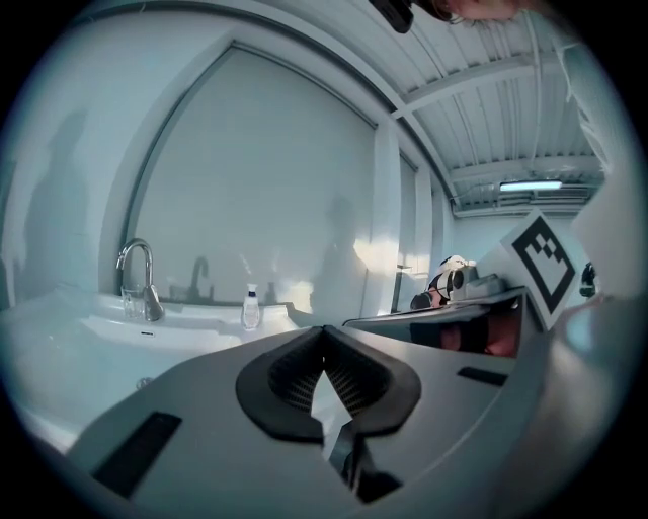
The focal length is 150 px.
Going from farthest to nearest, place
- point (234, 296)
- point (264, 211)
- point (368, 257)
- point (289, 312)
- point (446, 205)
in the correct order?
1. point (446, 205)
2. point (368, 257)
3. point (289, 312)
4. point (264, 211)
5. point (234, 296)

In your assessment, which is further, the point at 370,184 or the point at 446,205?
the point at 446,205

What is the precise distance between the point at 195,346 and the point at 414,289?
220.9 cm

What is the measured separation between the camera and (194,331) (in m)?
0.36

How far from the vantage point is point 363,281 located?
1241mm

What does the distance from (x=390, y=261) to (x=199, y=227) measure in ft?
4.28

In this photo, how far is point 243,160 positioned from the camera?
66.5 centimetres

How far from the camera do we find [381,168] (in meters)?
1.29

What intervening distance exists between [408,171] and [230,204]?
225.1 cm

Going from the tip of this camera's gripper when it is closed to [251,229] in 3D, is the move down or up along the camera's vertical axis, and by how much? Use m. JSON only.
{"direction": "up", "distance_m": 0.185}

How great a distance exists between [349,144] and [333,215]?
70.8 centimetres

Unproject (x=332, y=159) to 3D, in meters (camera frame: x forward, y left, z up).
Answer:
(1.018, -0.076, 0.713)

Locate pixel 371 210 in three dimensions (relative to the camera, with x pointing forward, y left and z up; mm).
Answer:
(1284, -431, 403)

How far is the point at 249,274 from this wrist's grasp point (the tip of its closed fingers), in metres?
0.71

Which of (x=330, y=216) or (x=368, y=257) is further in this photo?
(x=368, y=257)

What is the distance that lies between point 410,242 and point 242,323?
77.71 inches

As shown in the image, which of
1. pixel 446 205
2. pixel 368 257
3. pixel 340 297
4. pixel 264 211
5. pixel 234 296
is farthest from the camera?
pixel 446 205

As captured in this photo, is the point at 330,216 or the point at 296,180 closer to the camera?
the point at 296,180

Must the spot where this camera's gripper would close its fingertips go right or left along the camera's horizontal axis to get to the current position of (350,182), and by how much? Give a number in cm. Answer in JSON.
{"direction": "right", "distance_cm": 21.8}

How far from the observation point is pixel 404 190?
1.73 meters

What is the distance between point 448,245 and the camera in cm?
243.7

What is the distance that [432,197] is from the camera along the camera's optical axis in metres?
2.38

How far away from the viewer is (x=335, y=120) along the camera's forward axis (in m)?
1.04

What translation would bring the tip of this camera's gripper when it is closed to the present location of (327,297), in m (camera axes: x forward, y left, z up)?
(0.900, -0.027, -0.230)

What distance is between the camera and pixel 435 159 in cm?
175.7

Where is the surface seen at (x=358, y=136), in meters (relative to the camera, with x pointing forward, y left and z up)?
(1.208, -0.347, 1.136)

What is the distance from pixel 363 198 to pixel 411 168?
1445mm
